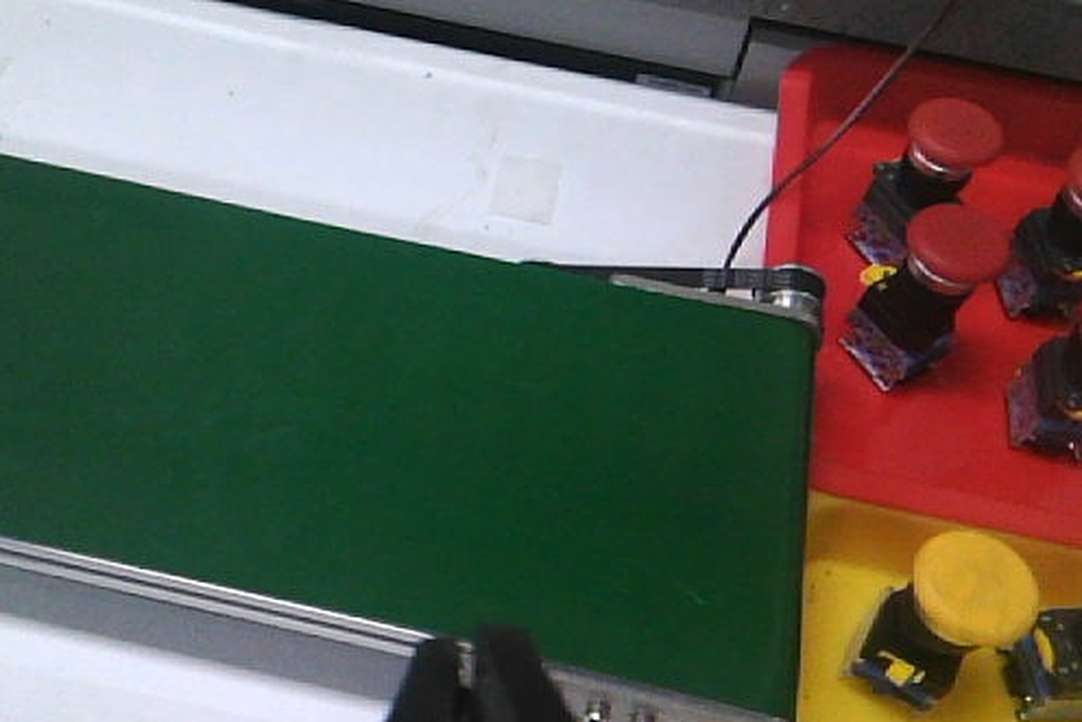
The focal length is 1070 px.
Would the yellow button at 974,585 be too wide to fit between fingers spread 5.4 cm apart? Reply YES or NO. NO.
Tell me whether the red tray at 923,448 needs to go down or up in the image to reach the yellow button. down
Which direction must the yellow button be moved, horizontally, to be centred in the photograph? left
